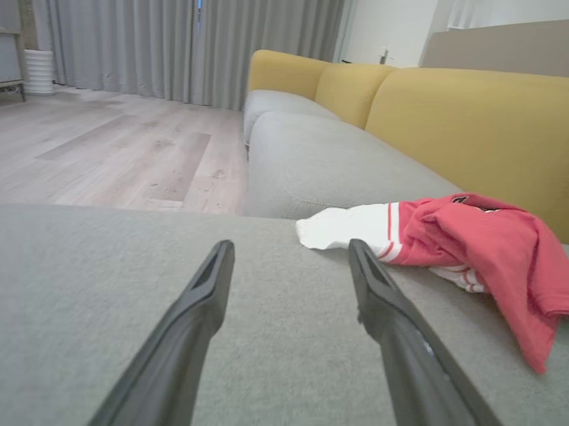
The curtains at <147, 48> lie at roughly 121 in from the camera.
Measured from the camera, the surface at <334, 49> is 130 in away.
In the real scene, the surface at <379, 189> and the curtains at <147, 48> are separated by 132 in, point to point.
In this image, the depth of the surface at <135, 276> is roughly 10 in.
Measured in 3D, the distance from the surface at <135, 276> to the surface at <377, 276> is 9 in.
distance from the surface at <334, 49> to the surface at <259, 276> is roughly 143 in
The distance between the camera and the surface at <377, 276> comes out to 3 in.
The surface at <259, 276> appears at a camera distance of 10 in.
